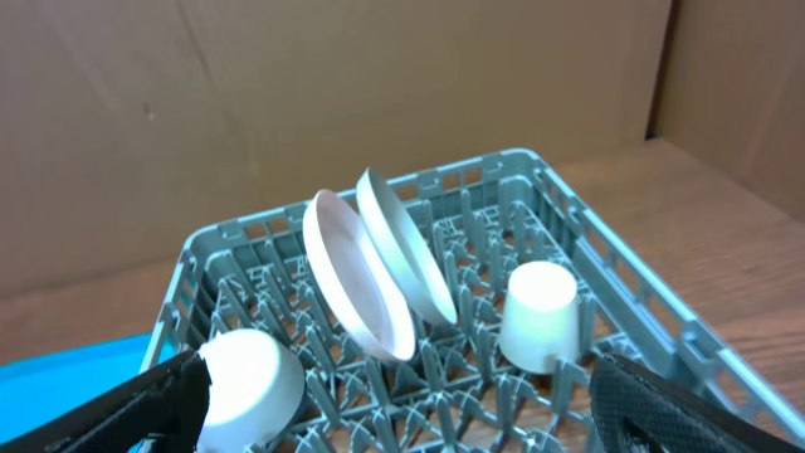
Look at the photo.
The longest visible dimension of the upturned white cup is 106 millimetres.
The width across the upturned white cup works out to 66 millimetres.
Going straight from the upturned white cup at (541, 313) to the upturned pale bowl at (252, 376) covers 260 millimetres.
